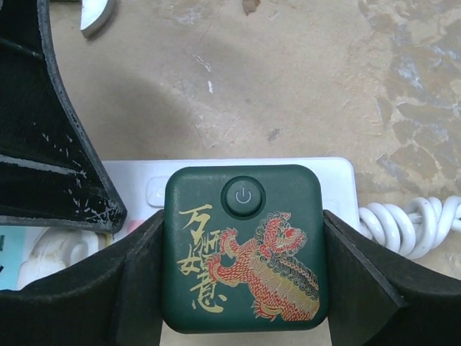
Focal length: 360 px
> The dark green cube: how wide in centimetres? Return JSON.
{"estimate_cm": 5}
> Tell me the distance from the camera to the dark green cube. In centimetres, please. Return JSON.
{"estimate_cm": 12}
